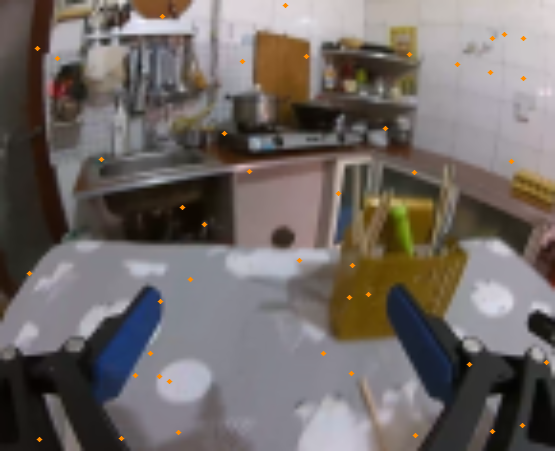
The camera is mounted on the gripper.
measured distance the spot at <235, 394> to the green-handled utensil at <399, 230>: 27.3 cm.
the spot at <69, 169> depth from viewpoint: 110.9 cm.
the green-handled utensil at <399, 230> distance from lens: 32.3 cm.
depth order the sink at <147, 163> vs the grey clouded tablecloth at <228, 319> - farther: The sink.
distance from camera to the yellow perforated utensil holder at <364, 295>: 29.1 cm.
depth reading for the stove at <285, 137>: 120.7 cm.
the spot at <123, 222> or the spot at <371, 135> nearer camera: The spot at <123, 222>.
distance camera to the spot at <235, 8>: 123.3 cm.
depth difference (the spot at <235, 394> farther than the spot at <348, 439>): 4.6 cm.
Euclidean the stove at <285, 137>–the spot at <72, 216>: 122.4 cm.
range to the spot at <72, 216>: 120.6 cm.
